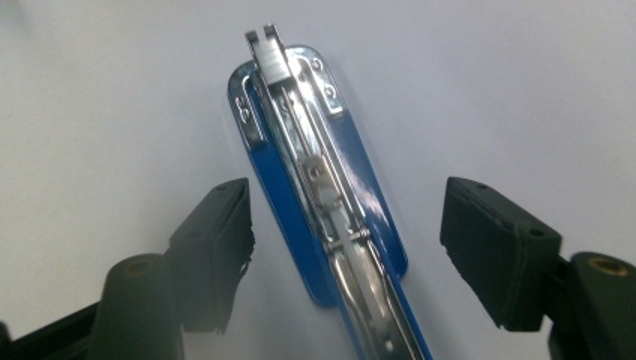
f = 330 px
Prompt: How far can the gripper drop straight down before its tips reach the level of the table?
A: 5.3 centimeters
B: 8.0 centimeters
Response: A

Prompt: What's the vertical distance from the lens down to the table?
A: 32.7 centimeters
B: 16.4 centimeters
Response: B

